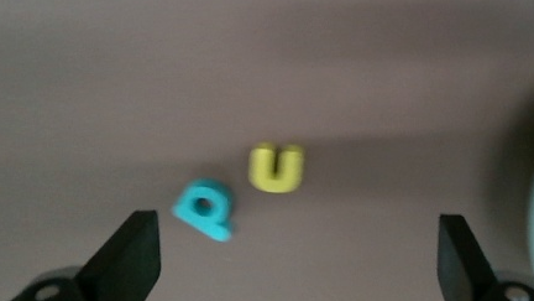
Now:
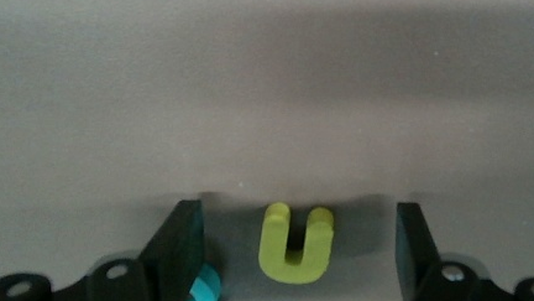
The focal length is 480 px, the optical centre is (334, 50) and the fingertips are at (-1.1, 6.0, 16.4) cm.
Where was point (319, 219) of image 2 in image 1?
[293, 150]
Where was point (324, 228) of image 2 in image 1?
[297, 156]
